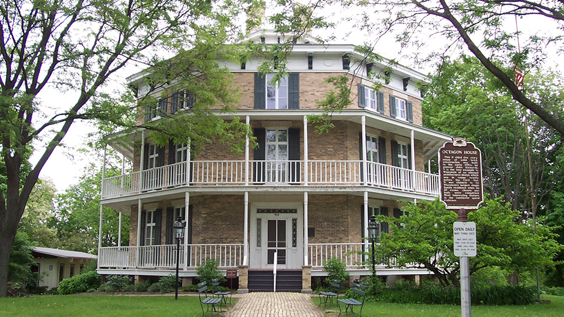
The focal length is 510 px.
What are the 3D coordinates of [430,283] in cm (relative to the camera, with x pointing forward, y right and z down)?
(1603, 464, 391)

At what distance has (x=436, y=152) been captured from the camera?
84.8 ft

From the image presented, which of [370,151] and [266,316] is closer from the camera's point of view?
[266,316]

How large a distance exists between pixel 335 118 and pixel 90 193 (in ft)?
96.2

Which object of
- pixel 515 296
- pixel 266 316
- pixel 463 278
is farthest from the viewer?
pixel 515 296

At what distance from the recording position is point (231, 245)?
1812cm

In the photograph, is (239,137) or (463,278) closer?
(463,278)

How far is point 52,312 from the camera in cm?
1190

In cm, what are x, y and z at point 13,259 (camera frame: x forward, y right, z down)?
(2358, -1230, 465)

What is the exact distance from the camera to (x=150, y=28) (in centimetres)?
1591

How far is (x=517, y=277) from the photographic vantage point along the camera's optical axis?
82.2 feet

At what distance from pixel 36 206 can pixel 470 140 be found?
2902cm

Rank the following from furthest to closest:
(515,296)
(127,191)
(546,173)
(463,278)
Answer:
1. (546,173)
2. (127,191)
3. (515,296)
4. (463,278)

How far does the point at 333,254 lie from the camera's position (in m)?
19.2

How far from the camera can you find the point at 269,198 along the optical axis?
20172mm

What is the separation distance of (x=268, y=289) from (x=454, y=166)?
10554 millimetres

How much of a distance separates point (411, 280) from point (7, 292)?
14.6 meters

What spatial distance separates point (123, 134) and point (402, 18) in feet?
40.7

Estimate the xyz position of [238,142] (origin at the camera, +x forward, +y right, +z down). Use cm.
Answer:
(1755, -147, -53)

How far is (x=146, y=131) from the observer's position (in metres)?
20.7

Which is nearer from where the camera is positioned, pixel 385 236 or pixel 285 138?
pixel 385 236

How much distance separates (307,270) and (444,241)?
4.90m

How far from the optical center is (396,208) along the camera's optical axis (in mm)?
22141
